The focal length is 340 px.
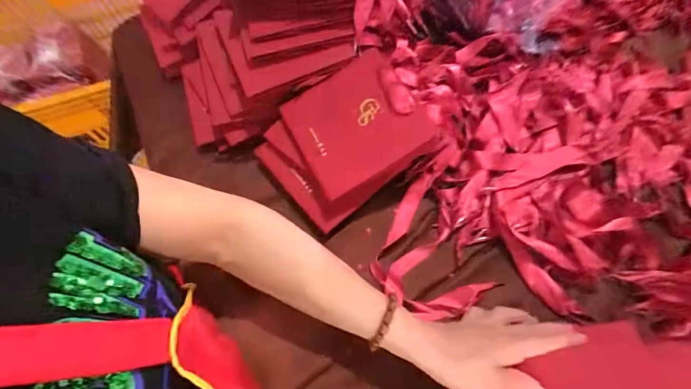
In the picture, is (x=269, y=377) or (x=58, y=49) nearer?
(x=269, y=377)

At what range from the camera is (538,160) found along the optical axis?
16.05 inches

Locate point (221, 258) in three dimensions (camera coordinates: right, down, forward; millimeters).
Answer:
(-105, 54, 288)

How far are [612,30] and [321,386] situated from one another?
2.152 feet

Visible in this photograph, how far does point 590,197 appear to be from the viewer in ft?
1.243

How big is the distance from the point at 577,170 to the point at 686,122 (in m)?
0.176

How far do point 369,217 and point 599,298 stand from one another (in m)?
0.274

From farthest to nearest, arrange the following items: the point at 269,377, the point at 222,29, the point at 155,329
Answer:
the point at 222,29 → the point at 269,377 → the point at 155,329

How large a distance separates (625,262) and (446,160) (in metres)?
0.228

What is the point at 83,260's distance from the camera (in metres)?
0.181

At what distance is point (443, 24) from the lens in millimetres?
540

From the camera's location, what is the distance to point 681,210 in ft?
1.331

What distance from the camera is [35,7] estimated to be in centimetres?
95.0

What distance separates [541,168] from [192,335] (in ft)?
1.325

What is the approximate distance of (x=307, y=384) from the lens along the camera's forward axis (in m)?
0.354

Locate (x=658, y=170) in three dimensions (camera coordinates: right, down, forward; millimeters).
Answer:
(397, -31, 432)

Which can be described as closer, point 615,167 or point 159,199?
point 159,199

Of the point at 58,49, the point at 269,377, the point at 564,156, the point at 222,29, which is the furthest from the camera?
the point at 58,49

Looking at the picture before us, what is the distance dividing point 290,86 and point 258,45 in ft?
0.204

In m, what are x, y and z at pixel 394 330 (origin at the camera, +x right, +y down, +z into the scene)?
(0.042, 0.117, 0.293)

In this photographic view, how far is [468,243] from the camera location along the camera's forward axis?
0.404 metres

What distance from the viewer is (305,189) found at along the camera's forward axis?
41.4 centimetres

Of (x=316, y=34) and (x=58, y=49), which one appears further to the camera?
(x=58, y=49)
